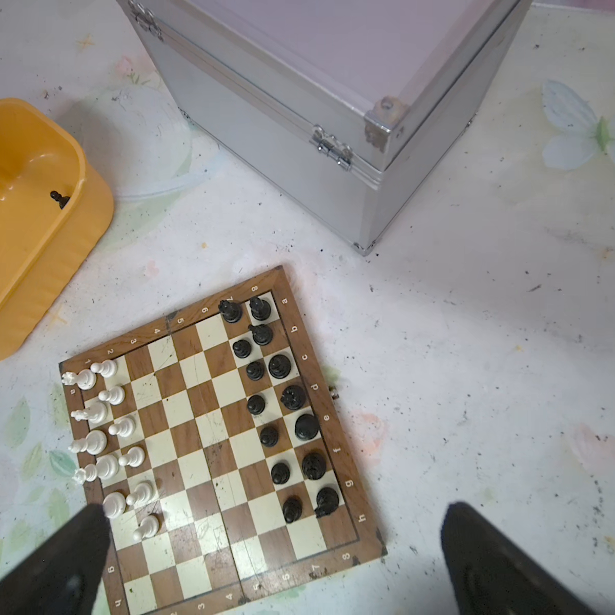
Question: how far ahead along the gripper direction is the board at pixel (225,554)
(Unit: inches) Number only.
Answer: 4.5

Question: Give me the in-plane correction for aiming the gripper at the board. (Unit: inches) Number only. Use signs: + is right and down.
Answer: -1.5, +7.9

